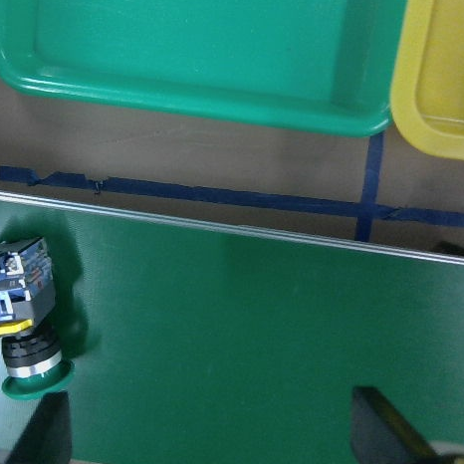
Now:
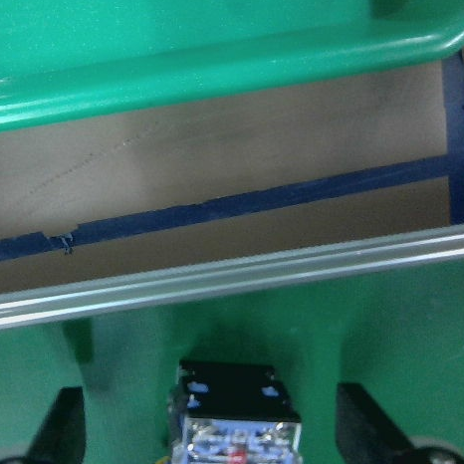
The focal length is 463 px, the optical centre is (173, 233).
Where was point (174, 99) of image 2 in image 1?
[193, 113]
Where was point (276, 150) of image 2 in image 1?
[249, 167]
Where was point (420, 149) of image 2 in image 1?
[342, 194]
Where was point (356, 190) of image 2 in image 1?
[295, 209]
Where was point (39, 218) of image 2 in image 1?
[85, 165]
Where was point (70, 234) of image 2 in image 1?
[102, 181]
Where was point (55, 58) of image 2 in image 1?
[128, 68]
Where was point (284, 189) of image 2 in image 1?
[248, 194]
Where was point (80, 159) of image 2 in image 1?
[123, 135]
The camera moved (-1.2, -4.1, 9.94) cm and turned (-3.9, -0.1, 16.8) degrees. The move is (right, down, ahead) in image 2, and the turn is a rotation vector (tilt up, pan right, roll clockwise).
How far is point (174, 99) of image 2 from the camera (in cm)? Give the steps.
Match in image 1: (193, 113)
Lens distortion: small
Without the rotation = (193, 113) rotated by (3.9, 0.1, -16.8) degrees = (153, 78)
Parallax in x = 153 - 174 = -21 px
Pixels from centre = 153 - 173 = -20 px
Depth = (focal length · move right - pixels from centre · move ahead) / parallax = (463 · (-1.2) - (-20) · 9.94) / (-21) = (-555.6 - (-198.8)) / (-21) = -356.8 / (-21) = 17.0 cm
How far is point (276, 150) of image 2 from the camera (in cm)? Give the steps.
Match in image 1: (249, 167)
Lens distortion: small
Without the rotation = (249, 167) rotated by (3.9, 0.1, -16.8) degrees = (224, 115)
Parallax in x = 224 - 276 = -52 px
Pixels from centre = 224 - 173 = 51 px
Depth = (focal length · move right - pixels from centre · move ahead) / parallax = (463 · (-1.2) - 51 · 9.94) / (-52) = (-555.6 - 506.94) / (-52) = -1062.54 / (-52) = 20.4 cm
